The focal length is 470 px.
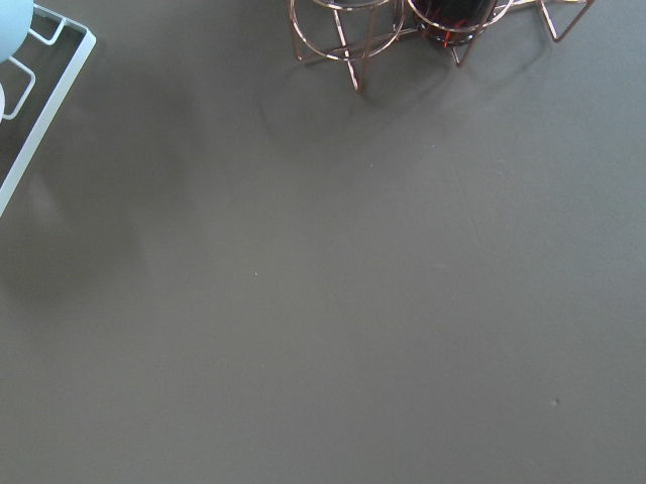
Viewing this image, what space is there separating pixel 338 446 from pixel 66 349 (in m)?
0.228

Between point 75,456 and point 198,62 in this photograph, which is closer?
point 75,456

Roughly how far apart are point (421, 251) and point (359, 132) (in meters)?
0.112

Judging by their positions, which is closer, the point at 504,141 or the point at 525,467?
the point at 525,467

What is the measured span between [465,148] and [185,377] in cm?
29.3

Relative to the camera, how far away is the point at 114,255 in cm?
38.3

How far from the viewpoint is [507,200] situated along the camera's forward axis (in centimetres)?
38.4

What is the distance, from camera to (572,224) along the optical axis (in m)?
0.381

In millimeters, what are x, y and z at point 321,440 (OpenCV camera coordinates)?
(-2, 150, 361)

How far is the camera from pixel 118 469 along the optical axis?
14.20 inches

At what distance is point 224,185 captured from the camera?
0.389m

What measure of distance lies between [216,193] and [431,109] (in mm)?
193

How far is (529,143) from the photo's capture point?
39.0 cm

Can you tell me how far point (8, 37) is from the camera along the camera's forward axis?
305mm

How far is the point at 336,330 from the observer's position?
0.372 m

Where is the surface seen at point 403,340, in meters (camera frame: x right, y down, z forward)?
(0.063, 0.075, 0.370)

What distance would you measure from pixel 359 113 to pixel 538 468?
31.3cm

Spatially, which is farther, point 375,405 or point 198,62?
point 198,62

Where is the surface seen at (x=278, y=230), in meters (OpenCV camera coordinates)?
(-0.037, -0.012, 0.384)

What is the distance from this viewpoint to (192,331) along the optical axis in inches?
14.72

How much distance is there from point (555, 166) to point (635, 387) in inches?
7.26
